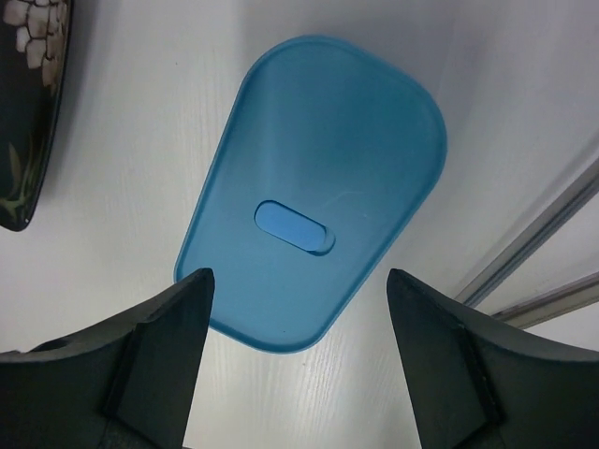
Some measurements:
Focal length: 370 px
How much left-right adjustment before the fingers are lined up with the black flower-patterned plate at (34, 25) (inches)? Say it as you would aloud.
left by six inches
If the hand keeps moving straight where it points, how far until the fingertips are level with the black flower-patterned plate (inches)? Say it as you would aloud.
six inches
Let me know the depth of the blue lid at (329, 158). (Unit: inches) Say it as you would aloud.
seven inches
